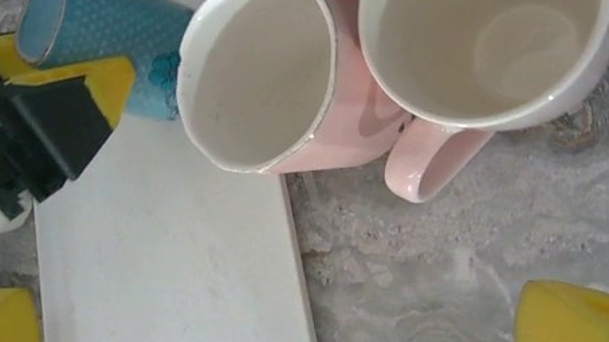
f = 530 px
(1) In a selfie-style mirrored version of this photo, is the pink handle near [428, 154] on the right side?
Solution: no
(2) If the arm is centered on the light blue mug near [77, 20] and needs to be centered on the pink handle, does it move left or right in the camera view?
Solution: right
(3) If you set aside whichever of the pink handle and the light blue mug near [77, 20] is farther from the camera, is the light blue mug near [77, 20] what remains?
Solution: no
(4) To increase the gap between the light blue mug near [77, 20] and the pink mug near [279, 97] by moving only the light blue mug near [77, 20], do I sweep it left or right in the image?
Solution: left
